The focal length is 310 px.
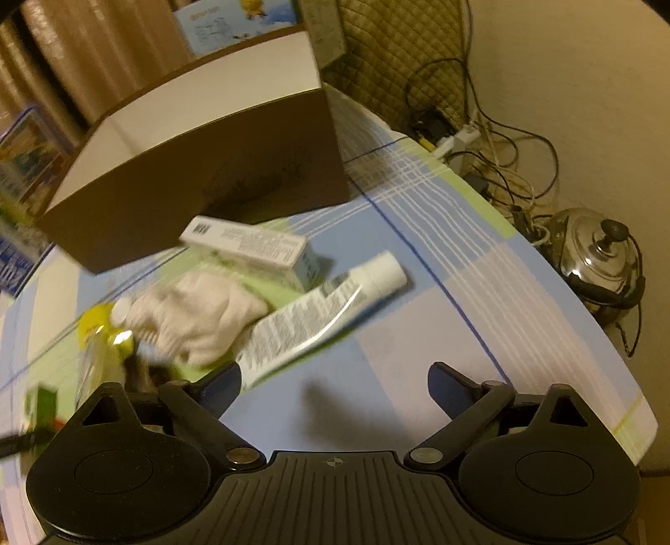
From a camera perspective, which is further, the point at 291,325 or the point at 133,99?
the point at 133,99

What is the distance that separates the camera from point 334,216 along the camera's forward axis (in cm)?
28.1

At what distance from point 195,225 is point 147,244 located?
81mm

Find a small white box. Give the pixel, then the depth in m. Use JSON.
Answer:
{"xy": [251, 247], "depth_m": 0.231}

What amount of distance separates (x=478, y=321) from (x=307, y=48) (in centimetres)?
39.5

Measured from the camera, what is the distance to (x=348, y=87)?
0.593 m

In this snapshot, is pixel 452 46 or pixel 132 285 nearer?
pixel 132 285

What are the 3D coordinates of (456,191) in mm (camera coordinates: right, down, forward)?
(113, -91, 268)

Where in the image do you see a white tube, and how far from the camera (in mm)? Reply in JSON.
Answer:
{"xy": [318, 319], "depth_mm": 217}

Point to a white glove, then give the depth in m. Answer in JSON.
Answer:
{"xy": [197, 319], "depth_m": 0.201}

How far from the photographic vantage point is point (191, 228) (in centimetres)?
26.2

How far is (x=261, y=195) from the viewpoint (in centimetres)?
26.4

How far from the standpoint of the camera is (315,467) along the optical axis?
0.054m

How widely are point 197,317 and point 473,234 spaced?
224 mm

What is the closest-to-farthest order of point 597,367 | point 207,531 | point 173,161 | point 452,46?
1. point 207,531
2. point 597,367
3. point 173,161
4. point 452,46

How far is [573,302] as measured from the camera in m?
0.193

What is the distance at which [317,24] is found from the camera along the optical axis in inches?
13.95

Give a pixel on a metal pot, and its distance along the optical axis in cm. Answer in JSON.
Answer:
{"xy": [599, 256], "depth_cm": 35.9}

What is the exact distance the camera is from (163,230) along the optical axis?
0.280 meters

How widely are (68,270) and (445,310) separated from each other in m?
0.497

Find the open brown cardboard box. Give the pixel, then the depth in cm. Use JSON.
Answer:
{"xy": [201, 176], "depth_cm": 23.2}

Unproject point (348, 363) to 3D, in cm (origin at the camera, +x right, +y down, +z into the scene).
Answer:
(0.9, 5.1, 21.3)
